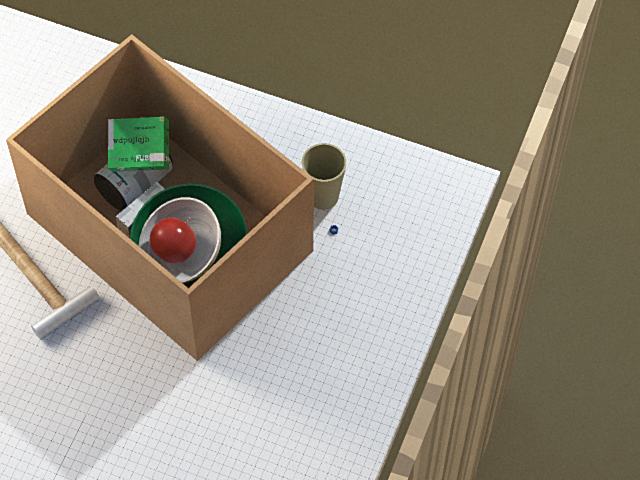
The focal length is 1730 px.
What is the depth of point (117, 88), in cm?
270.4
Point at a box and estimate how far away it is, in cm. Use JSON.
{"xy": [138, 144], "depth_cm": 266.2}
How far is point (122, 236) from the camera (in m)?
2.474
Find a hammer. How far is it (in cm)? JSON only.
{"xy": [46, 289], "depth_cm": 265.0}
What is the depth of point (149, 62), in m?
2.653
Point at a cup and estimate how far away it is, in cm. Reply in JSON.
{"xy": [325, 173], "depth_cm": 274.8}
